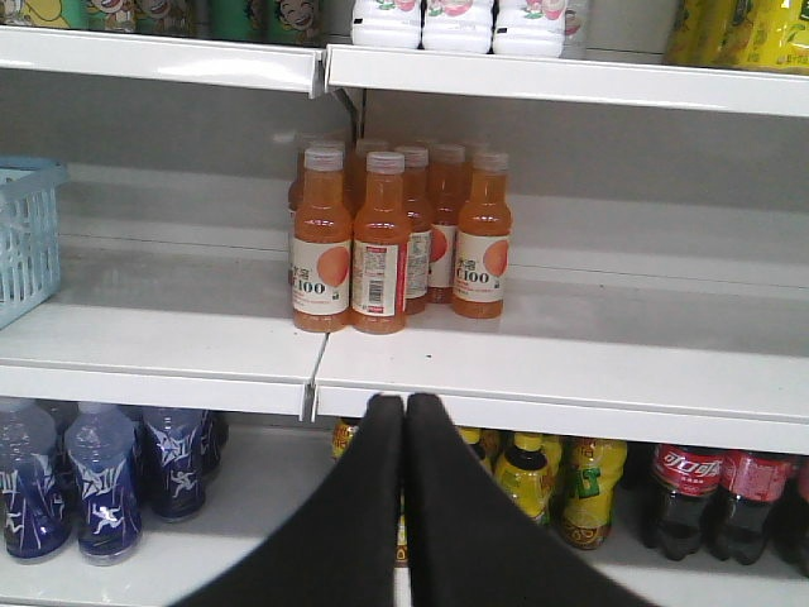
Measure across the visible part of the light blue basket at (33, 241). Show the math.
Real size ≈ 16.7 cm
Opposite edges: (33, 158), (33, 306)
Apparent size = 306 − 158 = 148 px
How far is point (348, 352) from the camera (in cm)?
65.0
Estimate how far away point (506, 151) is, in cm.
85.1
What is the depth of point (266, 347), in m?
0.648
